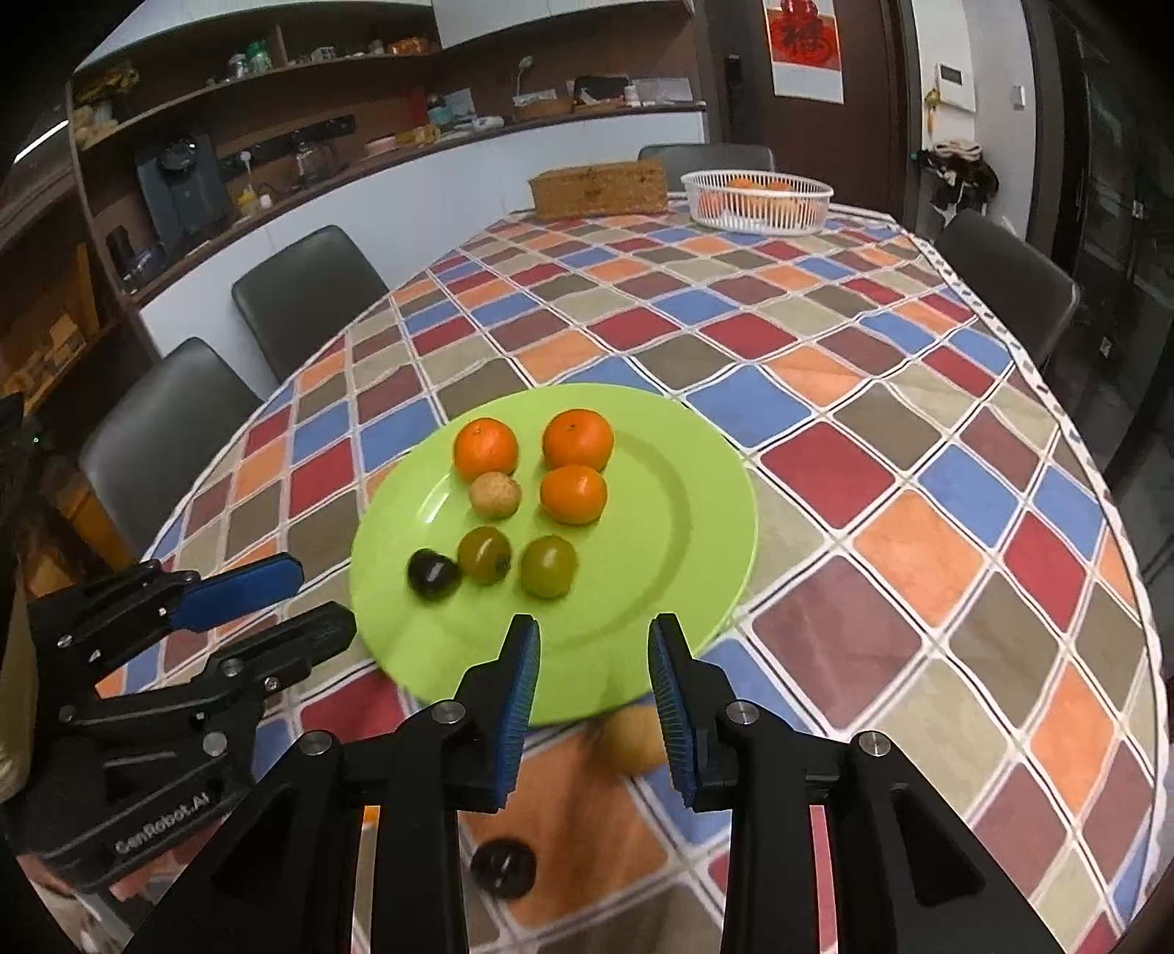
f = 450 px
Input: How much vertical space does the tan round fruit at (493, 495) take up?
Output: roughly 2.8 centimetres
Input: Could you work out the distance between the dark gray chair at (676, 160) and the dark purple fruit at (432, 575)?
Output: roughly 112.7 centimetres
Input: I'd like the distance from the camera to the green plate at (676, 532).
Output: roughly 21.7 centimetres
